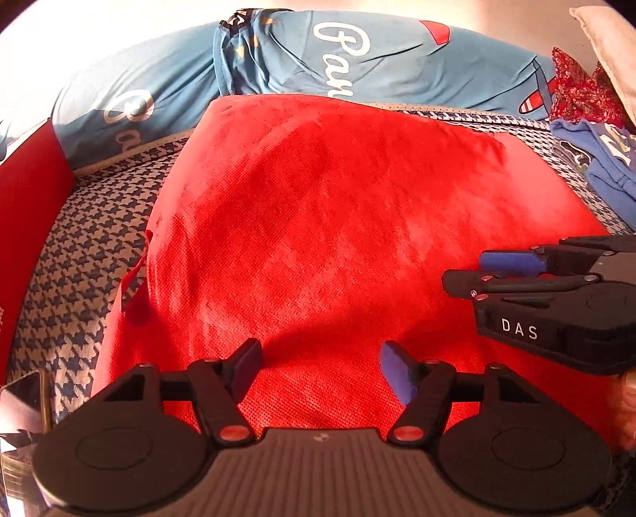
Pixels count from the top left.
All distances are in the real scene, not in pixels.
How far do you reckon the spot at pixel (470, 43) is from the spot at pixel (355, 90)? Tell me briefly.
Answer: Roughly 25.7 cm in a straight line.
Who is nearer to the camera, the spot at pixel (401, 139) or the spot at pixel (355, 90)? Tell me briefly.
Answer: Looks like the spot at pixel (401, 139).
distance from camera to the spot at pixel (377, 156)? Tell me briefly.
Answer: Maybe 23.8 cm.
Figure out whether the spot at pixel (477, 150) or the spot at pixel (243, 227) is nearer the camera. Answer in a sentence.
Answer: The spot at pixel (243, 227) is the nearer one.
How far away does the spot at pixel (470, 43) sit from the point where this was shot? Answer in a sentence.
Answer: I'd estimate 35.0 cm.
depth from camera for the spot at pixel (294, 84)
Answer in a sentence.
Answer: That's 34.9 cm.
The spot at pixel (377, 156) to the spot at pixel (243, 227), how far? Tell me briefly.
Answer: About 13.0 cm.
